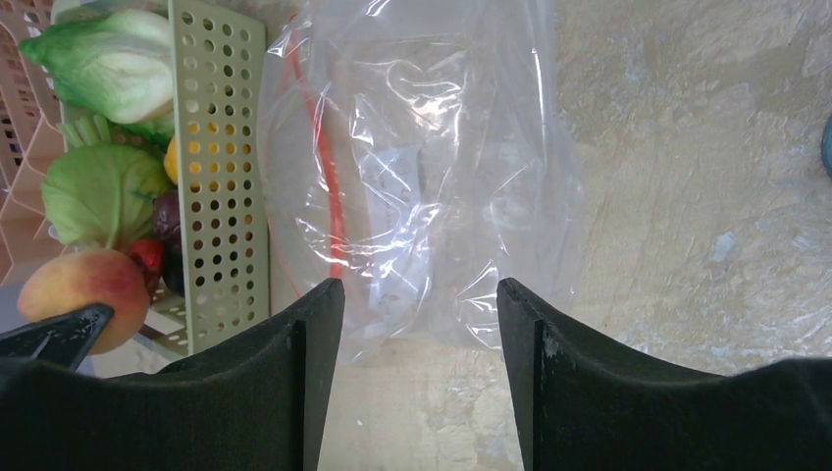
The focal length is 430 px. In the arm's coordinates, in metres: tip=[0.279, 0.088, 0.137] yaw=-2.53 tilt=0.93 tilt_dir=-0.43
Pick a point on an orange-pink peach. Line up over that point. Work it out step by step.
Orange-pink peach: pixel (90, 277)
Spot straight below the gripper: (540, 244)
Offset right in the picture ~ -0.277 m
Offset up in the picture ~ -0.027 m
Picture right, in the arm's axes = (cos(yaw), sin(yaw)) = (cos(-2.53), sin(-2.53)) = (-0.819, -0.574)
Picture up, in the arm's axes = (-sin(yaw), cos(yaw)) = (0.574, -0.819)
Move = offset right * picture right + offset up * picture up = -0.277 * (-0.819, -0.574) + (-0.027) * (0.574, -0.819) = (0.211, 0.181) m
New position = tip + move = (0.279, 0.088) + (0.211, 0.181) = (0.490, 0.269) m
Length of the move = sqrt(0.211**2 + 0.181**2) = 0.278 m
Lined up to begin with (within 0.02 m)? 0.278 >= 0.02, so no
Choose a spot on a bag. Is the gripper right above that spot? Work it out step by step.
Bag: pixel (420, 169)
Spot straight below the gripper: (540, 244)
Offset right in the picture ~ -0.084 m
Offset up in the picture ~ 0.047 m
Picture right, in the arm's axes = (cos(yaw), sin(yaw)) = (cos(-2.53), sin(-2.53)) = (-0.819, -0.574)
Picture up, in the arm's axes = (-sin(yaw), cos(yaw)) = (0.574, -0.819)
Move = offset right * picture right + offset up * picture up = -0.084 * (-0.819, -0.574) + 0.047 * (0.574, -0.819) = (0.096, 0.010) m
New position = tip + move = (0.279, 0.088) + (0.096, 0.010) = (0.375, 0.098) m
Length of the move = sqrt(0.096**2 + 0.010**2) = 0.097 m
Lined up (within 0.02 m)? 0.097 >= 0.02, so no
